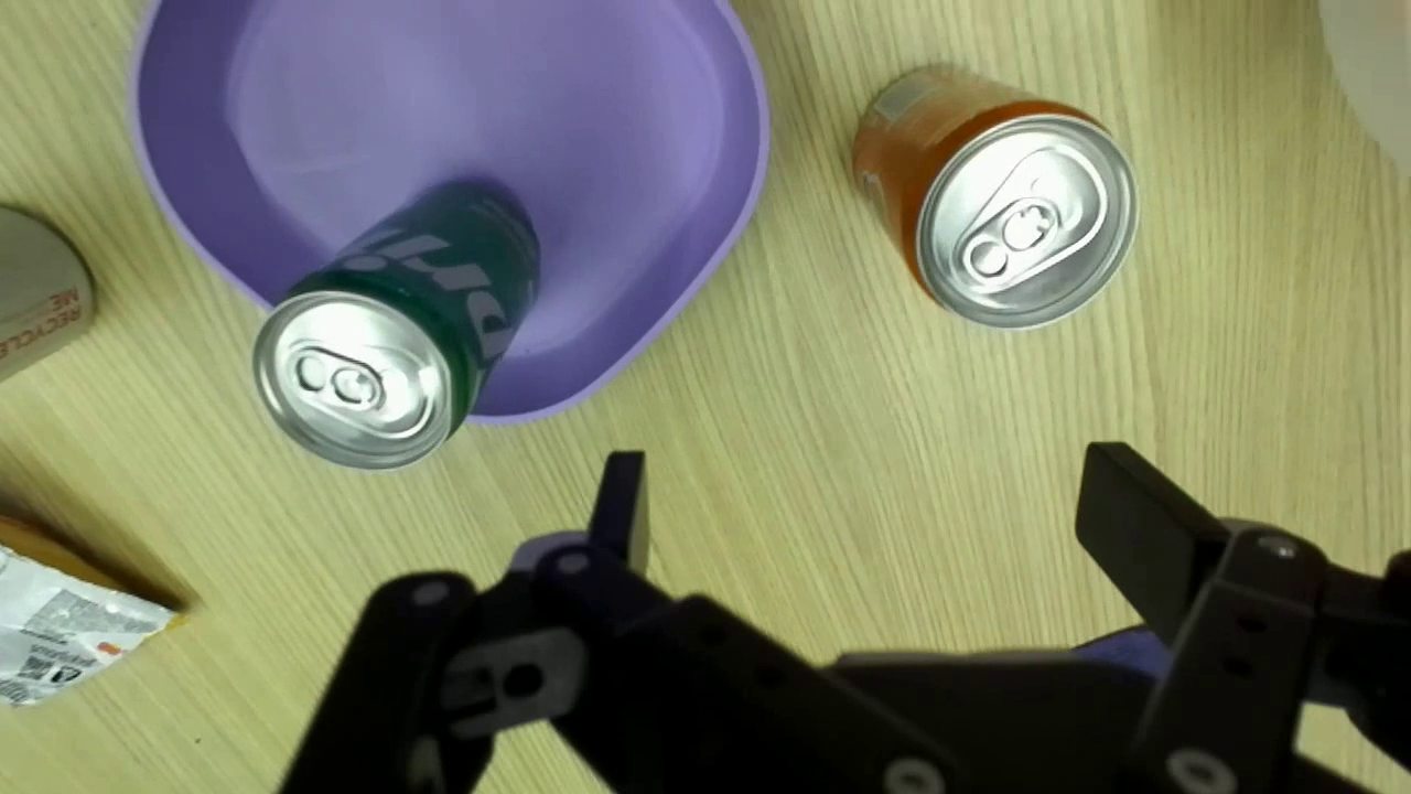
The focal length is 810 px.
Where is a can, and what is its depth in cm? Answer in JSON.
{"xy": [992, 172], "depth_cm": 19.4}
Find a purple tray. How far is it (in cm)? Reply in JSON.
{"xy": [321, 106], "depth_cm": 28.4}
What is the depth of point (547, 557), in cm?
11.7
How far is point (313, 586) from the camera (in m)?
0.380
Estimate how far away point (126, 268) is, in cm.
31.2
